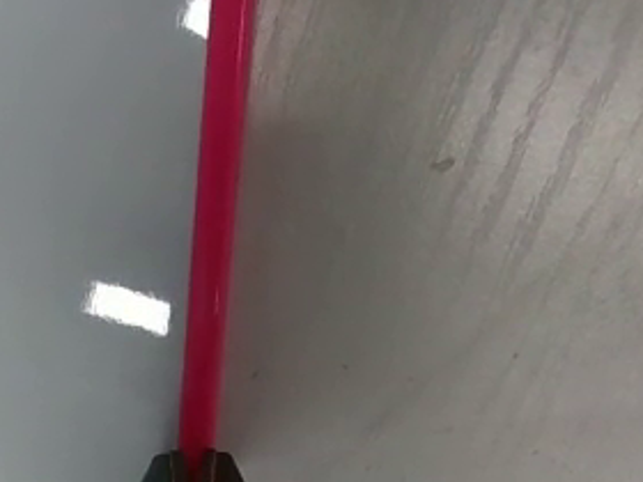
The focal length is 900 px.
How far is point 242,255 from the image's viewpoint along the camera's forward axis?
141 millimetres

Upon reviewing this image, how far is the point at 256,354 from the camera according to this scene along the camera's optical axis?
145 mm

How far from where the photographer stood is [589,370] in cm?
14.4

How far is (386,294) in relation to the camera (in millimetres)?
142

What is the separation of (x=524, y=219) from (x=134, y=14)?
2.53 inches

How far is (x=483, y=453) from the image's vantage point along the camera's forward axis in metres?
0.148

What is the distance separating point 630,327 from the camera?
14.2 cm

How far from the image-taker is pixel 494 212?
0.138 m

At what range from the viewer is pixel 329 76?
13.4 centimetres

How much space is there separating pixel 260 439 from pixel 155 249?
0.121ft

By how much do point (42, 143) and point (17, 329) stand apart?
0.031 meters

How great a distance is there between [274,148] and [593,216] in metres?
0.048

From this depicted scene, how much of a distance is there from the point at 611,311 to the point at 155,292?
2.76 inches

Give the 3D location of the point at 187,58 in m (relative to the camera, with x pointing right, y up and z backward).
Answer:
(-0.020, 0.026, -0.134)

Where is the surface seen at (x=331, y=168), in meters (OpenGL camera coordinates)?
(0.001, 0.010, -0.137)

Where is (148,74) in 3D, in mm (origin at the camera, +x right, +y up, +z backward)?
(-26, 24, -134)

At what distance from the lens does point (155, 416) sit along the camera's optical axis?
14.8 centimetres
